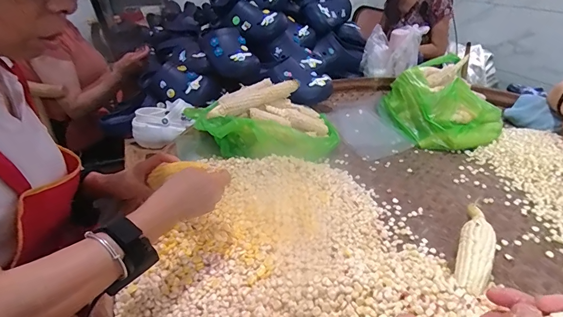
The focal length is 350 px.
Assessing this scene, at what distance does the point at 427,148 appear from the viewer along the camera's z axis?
0.908 m

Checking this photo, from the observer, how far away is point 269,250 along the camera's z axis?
0.546 metres

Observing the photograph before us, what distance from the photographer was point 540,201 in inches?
26.29

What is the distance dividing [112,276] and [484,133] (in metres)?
0.881

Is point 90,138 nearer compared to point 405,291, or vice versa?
point 405,291

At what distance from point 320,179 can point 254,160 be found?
0.169 metres

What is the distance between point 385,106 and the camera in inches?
39.94

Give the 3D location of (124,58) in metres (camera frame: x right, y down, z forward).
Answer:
(-0.510, -0.323, 1.129)

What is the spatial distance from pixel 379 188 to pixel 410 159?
191 mm

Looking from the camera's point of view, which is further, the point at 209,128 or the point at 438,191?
the point at 209,128

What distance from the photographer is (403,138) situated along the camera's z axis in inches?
38.18

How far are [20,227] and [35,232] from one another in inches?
1.16

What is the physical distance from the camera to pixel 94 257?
1.140 feet

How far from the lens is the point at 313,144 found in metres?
0.838

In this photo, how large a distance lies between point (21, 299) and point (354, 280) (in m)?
0.358

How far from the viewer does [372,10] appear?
2.535 meters

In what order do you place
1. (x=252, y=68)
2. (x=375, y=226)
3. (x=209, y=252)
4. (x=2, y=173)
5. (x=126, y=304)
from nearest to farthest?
(x=2, y=173) → (x=126, y=304) → (x=209, y=252) → (x=375, y=226) → (x=252, y=68)

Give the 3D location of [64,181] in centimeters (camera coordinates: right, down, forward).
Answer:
(-32.3, 3.4, 51.7)

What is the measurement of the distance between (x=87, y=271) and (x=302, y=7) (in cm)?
113.9

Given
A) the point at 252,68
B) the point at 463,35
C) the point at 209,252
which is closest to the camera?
the point at 209,252

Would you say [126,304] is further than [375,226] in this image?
No

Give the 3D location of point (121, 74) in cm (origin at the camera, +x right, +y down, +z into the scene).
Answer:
(-52.0, -27.4, 113.0)

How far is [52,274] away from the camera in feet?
1.070
